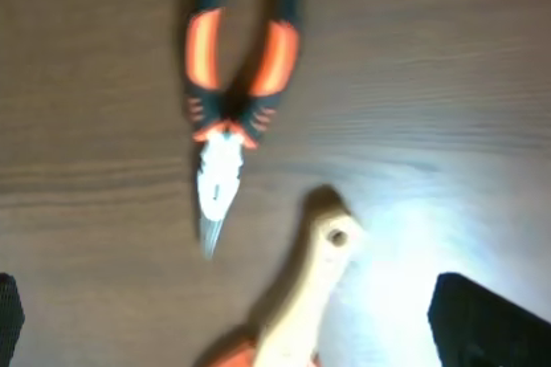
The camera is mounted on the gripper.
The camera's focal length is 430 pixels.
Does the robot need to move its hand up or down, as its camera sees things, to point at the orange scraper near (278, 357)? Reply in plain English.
In the wrist camera image, pointing straight at the orange scraper near (278, 357) requires the gripper to move down.
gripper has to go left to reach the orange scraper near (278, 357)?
no
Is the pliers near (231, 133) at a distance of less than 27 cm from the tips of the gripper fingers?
yes
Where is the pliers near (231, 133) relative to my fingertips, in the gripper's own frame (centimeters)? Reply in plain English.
In gripper coordinates, the offset from the fingertips to the pliers near (231, 133) is 0.5 cm right, 2.1 cm down and 13.6 cm forward.
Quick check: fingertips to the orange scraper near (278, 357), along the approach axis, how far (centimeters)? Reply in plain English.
Along where the gripper points, the separation between its tips and the orange scraper near (278, 357) is 12.1 cm.
